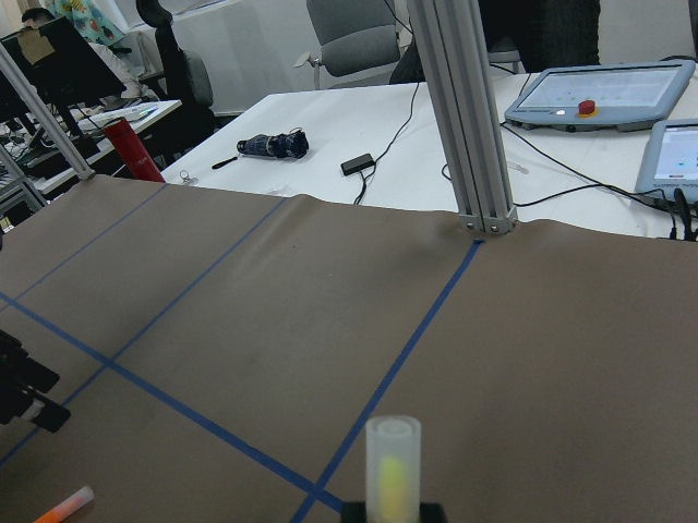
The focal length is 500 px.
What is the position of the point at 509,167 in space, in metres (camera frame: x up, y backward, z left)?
(0.173, -0.938, -0.300)

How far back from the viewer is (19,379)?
45.1 centimetres

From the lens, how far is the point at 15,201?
1799mm

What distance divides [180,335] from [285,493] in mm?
315

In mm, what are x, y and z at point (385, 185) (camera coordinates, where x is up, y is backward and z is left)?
(153, -1038, -75)

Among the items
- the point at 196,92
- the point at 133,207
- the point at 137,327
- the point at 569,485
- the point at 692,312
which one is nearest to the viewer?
the point at 569,485

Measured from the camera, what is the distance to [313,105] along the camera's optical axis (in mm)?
1561

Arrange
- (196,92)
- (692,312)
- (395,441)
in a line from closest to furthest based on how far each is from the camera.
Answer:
(395,441), (692,312), (196,92)

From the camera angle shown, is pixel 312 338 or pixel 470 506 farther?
pixel 312 338

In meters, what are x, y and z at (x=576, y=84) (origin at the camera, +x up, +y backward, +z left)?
(0.359, -1.029, -0.465)

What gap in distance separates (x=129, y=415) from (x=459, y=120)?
51.8 centimetres

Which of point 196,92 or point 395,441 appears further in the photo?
point 196,92

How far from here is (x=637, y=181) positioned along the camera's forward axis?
0.75 m

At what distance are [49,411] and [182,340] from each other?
24.0cm

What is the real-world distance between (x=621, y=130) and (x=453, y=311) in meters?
0.58

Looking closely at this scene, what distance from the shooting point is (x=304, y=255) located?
743mm

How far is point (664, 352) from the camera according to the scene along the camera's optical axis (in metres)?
0.44

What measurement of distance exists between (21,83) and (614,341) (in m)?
1.39

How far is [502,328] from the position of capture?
0.52 meters

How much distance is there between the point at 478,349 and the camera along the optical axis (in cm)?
50.8

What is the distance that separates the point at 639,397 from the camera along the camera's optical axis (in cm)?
41.6

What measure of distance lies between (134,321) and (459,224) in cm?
50.0

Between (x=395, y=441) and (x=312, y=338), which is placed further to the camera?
(x=312, y=338)
